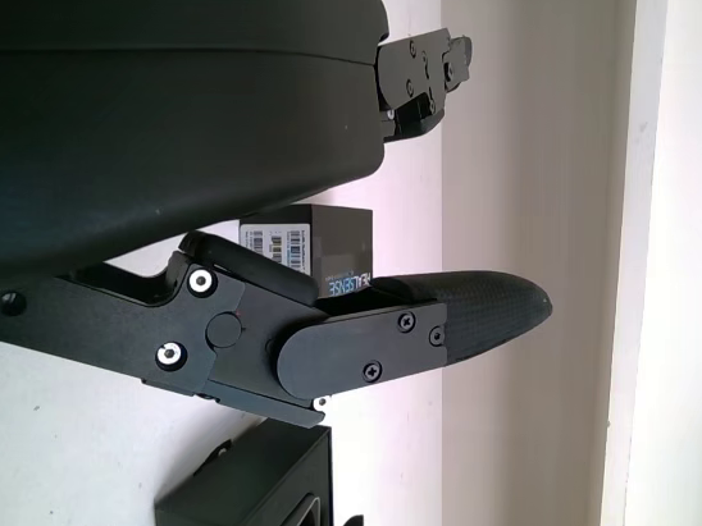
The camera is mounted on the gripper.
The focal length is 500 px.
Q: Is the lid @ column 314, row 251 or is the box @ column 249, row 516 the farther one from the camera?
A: The lid
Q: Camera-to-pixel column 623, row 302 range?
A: About 31.7 centimeters
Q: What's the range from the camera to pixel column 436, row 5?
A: About 31.5 centimeters
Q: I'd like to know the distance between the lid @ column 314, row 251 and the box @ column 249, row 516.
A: About 7.3 centimeters
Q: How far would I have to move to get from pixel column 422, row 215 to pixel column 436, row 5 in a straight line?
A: About 13.1 centimeters
